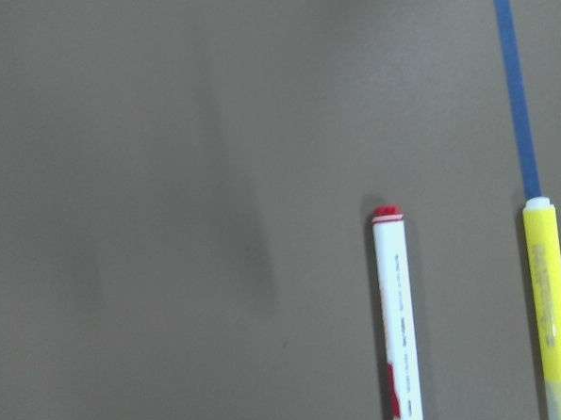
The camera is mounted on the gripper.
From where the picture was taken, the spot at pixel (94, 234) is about 9.1 inches away.
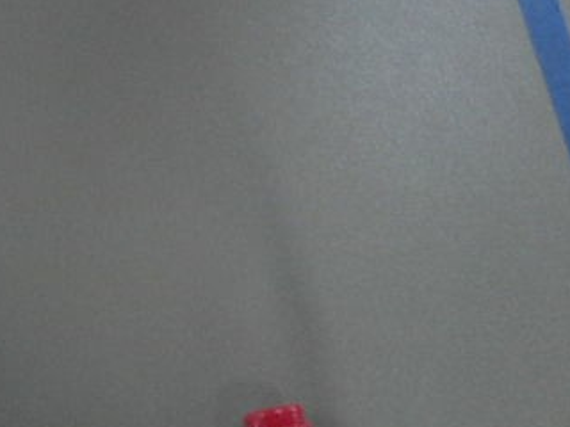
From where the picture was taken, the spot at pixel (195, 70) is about 8.0 inches away.
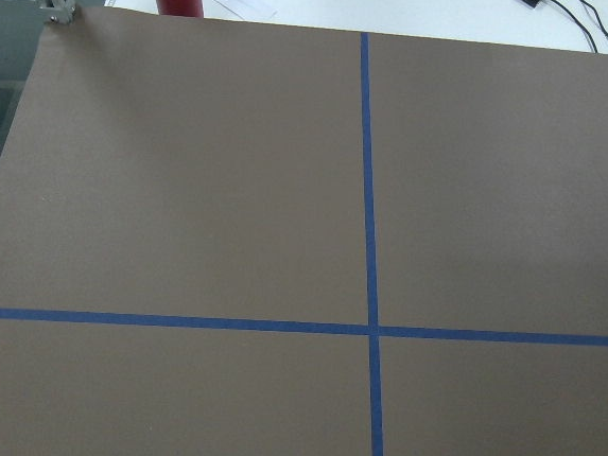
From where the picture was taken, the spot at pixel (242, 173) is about 21.6 inches away.
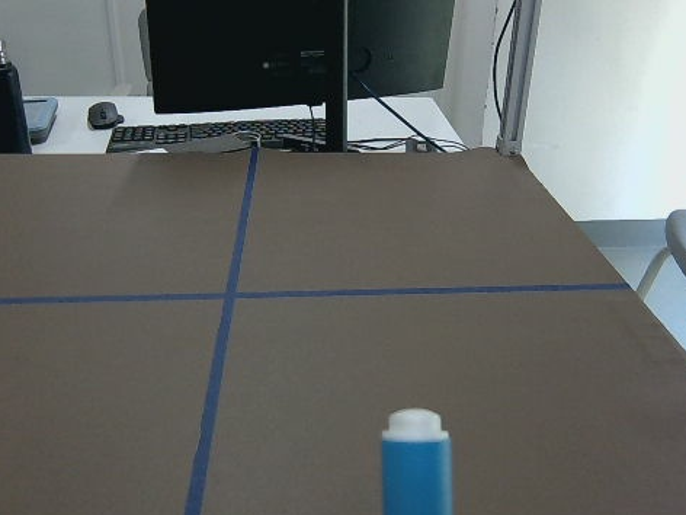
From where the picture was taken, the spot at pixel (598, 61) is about 91.9 inches away.
